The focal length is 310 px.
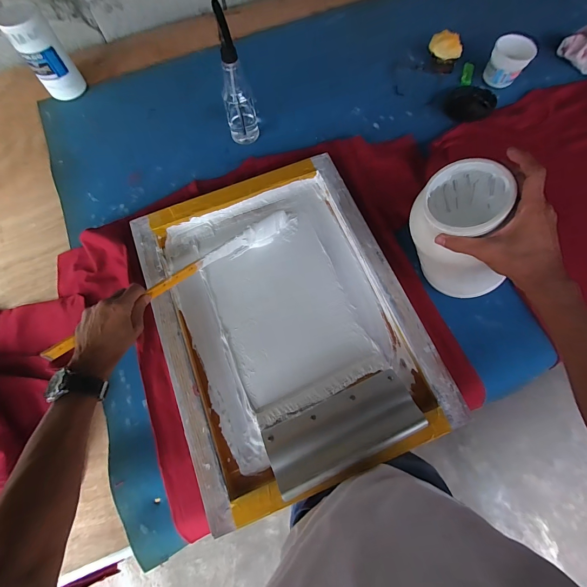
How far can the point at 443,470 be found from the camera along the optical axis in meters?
1.250

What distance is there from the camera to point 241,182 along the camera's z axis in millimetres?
674

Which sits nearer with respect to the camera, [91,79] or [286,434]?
[286,434]

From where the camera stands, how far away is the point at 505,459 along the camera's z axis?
1.311m

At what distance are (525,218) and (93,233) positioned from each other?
0.748 meters

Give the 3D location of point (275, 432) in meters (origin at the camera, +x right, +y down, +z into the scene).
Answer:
(-0.029, 0.232, 0.511)

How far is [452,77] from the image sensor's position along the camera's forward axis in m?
0.806

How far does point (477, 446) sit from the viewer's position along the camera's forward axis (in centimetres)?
133.9

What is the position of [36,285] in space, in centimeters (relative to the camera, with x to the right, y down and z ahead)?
(-55.3, -1.8, 65.8)

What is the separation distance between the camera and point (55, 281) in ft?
2.179

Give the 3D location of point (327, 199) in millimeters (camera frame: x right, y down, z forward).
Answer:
(76, -213, 690)

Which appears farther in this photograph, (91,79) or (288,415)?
(91,79)

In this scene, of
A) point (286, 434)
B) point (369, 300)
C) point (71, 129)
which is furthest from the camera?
point (71, 129)

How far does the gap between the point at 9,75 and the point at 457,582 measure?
141.8 cm

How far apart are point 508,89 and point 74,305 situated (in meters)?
1.173

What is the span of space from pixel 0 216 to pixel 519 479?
6.512ft

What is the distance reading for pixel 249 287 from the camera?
0.631 meters

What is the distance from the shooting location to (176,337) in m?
0.572

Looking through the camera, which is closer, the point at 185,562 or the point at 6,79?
the point at 6,79

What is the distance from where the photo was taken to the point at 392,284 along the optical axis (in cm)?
59.1

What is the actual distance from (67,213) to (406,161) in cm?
79.2

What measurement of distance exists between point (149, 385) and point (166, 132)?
24.87 inches

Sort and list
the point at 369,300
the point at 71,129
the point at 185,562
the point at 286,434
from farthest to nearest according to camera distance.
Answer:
the point at 185,562 > the point at 71,129 > the point at 369,300 > the point at 286,434
